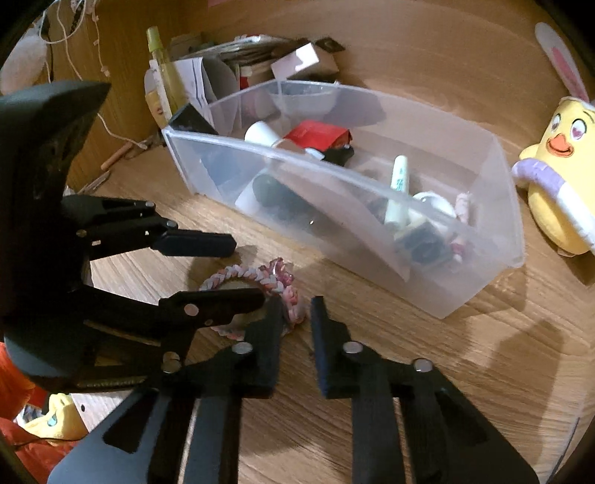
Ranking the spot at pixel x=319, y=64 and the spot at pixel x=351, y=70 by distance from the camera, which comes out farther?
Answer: the spot at pixel x=351, y=70
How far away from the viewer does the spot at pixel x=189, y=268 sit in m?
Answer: 0.163 m
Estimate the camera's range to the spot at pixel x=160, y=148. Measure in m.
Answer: 0.328 m
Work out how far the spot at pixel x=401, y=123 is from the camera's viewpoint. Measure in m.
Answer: 0.185 m
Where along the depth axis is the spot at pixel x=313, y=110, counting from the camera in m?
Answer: 0.237 m
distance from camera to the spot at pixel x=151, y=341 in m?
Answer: 0.079 m
